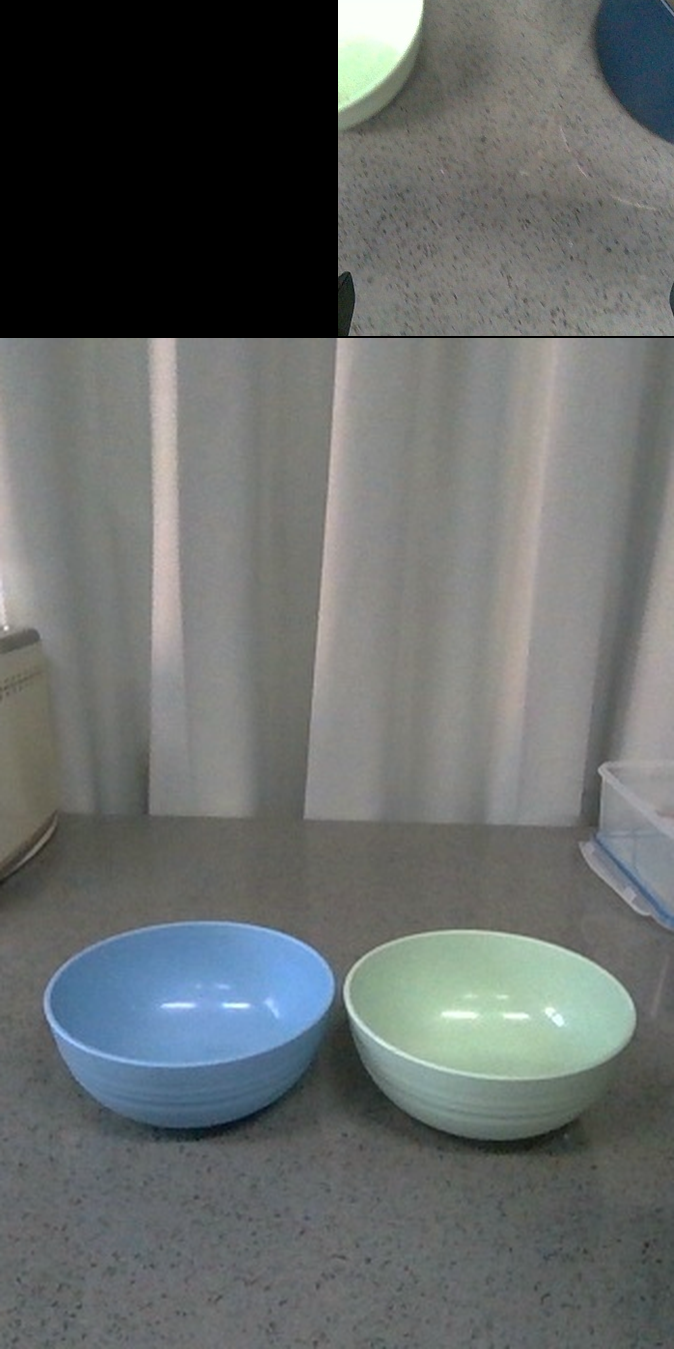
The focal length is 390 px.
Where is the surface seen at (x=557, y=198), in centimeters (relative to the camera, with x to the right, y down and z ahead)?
(3.0, 1.8, 23.1)

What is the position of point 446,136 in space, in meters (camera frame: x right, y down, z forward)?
(-0.037, -0.019, 0.239)

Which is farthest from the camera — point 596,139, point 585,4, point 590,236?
point 585,4

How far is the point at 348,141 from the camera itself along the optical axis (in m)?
0.234

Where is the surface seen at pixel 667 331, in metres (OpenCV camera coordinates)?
(0.088, 0.089, 0.210)

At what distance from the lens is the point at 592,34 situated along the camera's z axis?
268mm

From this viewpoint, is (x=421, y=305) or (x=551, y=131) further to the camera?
(x=551, y=131)

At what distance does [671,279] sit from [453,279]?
0.123m

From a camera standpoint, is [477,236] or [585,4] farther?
[585,4]

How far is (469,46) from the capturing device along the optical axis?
0.857ft

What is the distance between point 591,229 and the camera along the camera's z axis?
0.741ft

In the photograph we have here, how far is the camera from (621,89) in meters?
0.242

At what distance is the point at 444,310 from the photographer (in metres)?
0.206

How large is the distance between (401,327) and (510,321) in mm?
60

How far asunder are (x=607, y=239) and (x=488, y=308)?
0.260 ft

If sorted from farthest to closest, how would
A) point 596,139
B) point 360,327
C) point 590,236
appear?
1. point 596,139
2. point 590,236
3. point 360,327

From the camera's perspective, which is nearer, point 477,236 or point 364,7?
point 477,236

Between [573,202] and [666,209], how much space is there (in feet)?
0.181

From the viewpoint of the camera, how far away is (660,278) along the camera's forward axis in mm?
219

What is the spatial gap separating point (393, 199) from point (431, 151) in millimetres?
38

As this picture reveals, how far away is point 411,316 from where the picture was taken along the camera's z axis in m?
0.204

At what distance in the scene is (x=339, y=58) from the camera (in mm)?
253

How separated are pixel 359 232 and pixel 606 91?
0.177 metres
